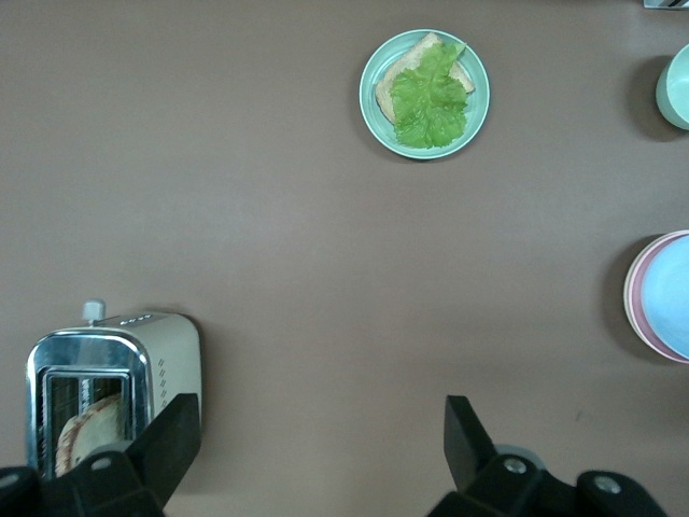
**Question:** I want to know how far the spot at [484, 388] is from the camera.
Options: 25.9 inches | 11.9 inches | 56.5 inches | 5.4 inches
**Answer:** 25.9 inches

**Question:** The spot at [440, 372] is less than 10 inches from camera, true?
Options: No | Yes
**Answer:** No

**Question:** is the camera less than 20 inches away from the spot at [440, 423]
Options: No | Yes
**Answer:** No

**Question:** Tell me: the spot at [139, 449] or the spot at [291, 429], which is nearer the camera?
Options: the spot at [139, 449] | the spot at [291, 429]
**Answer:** the spot at [139, 449]

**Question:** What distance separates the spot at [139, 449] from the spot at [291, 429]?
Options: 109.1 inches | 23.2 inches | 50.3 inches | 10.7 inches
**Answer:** 23.2 inches

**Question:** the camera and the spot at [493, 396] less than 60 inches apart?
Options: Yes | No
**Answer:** Yes

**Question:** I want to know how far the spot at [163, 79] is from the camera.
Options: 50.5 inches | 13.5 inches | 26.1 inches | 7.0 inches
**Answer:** 26.1 inches

